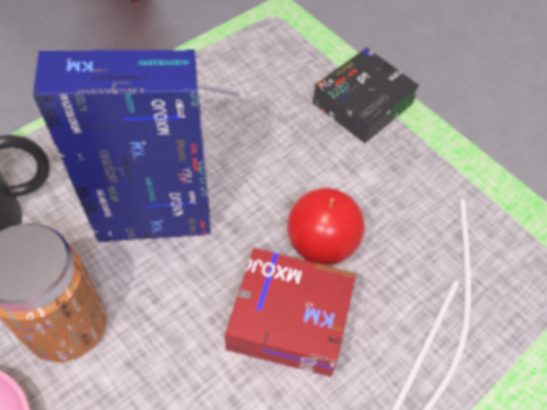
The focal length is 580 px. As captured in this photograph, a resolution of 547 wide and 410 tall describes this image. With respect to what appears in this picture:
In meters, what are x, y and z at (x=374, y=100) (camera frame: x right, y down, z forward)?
(0.100, -0.102, 0.570)

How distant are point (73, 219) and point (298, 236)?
197 millimetres

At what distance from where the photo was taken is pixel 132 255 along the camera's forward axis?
0.499 m

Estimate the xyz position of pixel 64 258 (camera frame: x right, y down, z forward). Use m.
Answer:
(-0.129, 0.034, 0.373)

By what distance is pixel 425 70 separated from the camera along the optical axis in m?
1.718

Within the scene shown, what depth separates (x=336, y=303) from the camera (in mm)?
443

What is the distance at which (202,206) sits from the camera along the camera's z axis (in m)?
0.473

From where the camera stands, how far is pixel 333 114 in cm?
58.6

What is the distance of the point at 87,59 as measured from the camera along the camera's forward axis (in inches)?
14.70

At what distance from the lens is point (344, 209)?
46.2cm

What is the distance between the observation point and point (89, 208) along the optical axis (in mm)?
459

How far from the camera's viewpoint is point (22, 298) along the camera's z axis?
358mm

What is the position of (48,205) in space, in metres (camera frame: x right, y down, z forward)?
(-0.193, 0.001, 0.522)
